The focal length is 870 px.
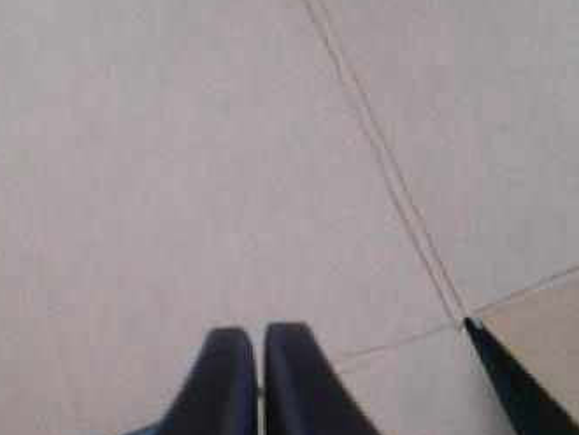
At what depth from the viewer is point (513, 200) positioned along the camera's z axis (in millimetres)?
261

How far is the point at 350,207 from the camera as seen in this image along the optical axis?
25.6 centimetres

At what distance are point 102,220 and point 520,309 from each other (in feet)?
0.399

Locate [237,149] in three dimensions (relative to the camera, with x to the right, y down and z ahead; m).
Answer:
(-0.016, -0.020, 0.260)

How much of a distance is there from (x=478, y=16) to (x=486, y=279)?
9.0cm

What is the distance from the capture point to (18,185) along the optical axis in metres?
0.254

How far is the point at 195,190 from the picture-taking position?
0.254 meters

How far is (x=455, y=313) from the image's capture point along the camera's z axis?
247 millimetres

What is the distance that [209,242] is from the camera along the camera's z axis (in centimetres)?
24.9

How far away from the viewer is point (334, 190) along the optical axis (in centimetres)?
25.8

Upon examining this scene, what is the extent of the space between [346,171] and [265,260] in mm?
38

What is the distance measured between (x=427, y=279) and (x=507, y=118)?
6.0cm

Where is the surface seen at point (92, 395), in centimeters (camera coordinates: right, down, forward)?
(-5.2, 4.7, 23.1)

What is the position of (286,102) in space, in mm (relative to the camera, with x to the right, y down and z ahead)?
(-1, -36, 267)

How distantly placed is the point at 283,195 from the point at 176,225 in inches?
1.29

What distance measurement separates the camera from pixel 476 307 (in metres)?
0.247

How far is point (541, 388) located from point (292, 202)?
0.279 ft

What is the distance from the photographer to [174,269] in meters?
0.245
